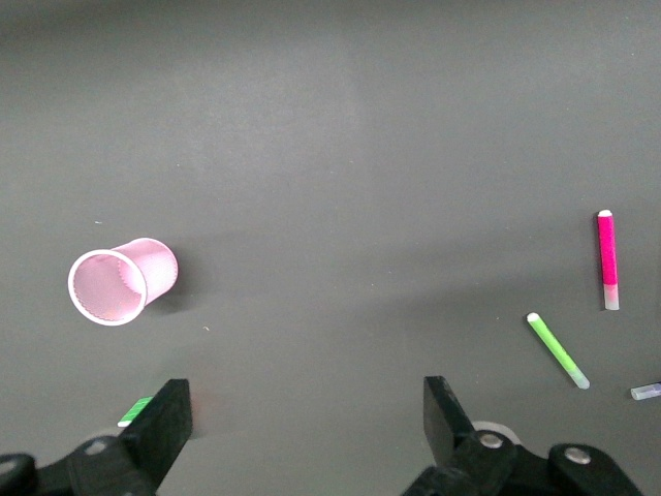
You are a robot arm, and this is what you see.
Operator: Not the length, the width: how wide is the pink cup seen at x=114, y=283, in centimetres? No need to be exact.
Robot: I'd put it at 8 centimetres.
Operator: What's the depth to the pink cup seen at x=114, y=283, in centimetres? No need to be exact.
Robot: 50 centimetres, roughly.
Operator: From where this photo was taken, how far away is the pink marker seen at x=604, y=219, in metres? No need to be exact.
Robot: It's about 0.50 metres away.
